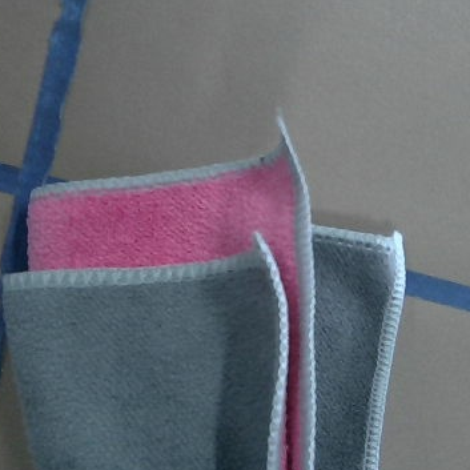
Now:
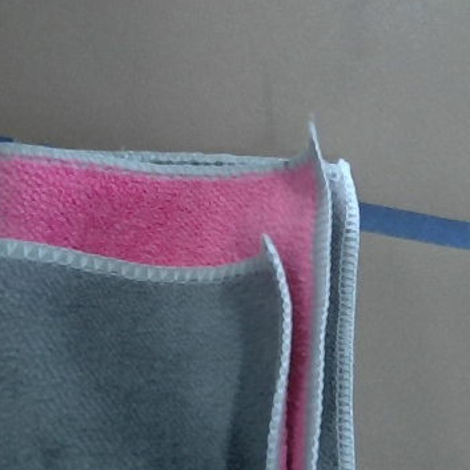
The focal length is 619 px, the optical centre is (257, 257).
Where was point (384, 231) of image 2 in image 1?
[422, 296]
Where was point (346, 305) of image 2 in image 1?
[384, 363]
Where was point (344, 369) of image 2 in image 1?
[375, 419]
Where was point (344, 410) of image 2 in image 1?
[371, 453]
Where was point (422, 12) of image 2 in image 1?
out of view
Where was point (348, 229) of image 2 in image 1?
[393, 297]
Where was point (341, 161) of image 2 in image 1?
[393, 236]
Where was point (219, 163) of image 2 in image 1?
moved
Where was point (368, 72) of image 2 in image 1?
[424, 154]
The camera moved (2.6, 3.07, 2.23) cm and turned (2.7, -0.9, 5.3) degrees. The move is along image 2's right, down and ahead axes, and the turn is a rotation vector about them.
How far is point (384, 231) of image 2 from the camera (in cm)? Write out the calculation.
Match in image 1: (422, 296)
Lens distortion: small
Corrected for the turn = (422, 296) rotated by (-2.7, 0.9, -5.3) degrees = (437, 310)
Shift in y = 310 - 231 = 79 px
Pixels from centre = 310 - 257 = 53 px
Depth = (focal length · move down - pixels from centre · move ahead) / shift = (619 · 3.07 - 53 · 2.23) / 79 = (1900.33 - 118.19) / 79 = 1782.14 / 79 = 22.6 cm
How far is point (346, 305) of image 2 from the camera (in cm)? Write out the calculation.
Match in image 1: (384, 363)
Lens distortion: small
Corrected for the turn = (384, 363) rotated by (-2.7, 0.9, -5.3) degrees = (406, 381)
Shift in y = 381 - 305 = 76 px
Pixels from centre = 381 - 257 = 124 px
Depth = (focal length · move down - pixels from centre · move ahead) / shift = (619 · 3.07 - 124 · 2.23) / 76 = (1900.33 - 276.52) / 76 = 1623.81 / 76 = 21.4 cm
